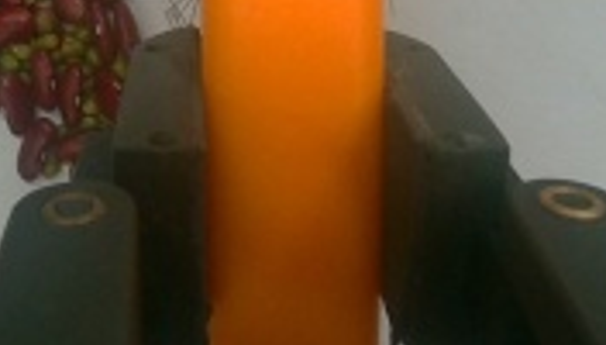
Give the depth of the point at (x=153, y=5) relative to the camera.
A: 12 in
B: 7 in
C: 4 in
B: 7 in
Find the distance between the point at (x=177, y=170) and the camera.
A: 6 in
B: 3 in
B: 3 in
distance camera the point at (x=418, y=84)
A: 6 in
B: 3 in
B: 3 in
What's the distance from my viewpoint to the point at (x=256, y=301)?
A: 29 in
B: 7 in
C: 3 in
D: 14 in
C: 3 in
